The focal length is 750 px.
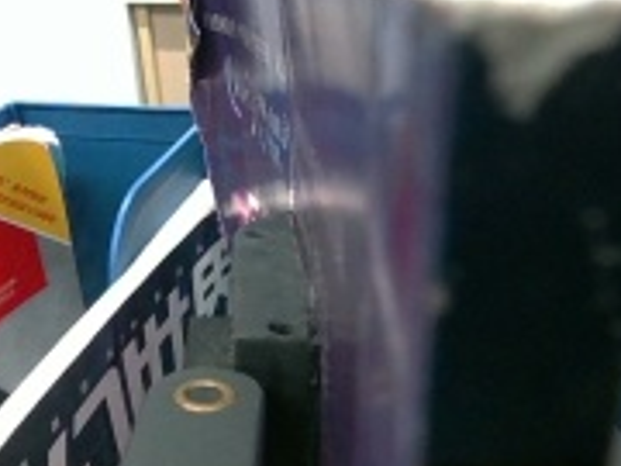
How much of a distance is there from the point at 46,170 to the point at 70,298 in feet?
0.200

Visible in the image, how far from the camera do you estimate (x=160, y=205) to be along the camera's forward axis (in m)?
0.226

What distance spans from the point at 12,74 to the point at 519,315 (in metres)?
1.643

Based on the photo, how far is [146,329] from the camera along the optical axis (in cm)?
20.3

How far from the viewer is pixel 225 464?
6.3 cm

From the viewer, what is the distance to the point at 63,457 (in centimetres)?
16.5

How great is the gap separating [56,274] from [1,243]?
0.098ft

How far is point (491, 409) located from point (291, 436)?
4.2cm

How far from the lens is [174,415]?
69 mm

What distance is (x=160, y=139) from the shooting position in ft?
0.900

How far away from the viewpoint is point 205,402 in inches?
2.90

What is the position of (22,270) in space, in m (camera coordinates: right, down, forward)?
(-0.103, 0.014, 0.260)

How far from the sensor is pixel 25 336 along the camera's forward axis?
0.883ft

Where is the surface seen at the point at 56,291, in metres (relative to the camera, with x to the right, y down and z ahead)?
(-0.096, 0.022, 0.278)

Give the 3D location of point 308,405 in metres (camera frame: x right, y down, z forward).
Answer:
(0.000, 0.019, 0.082)

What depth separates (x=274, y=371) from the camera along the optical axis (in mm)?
82
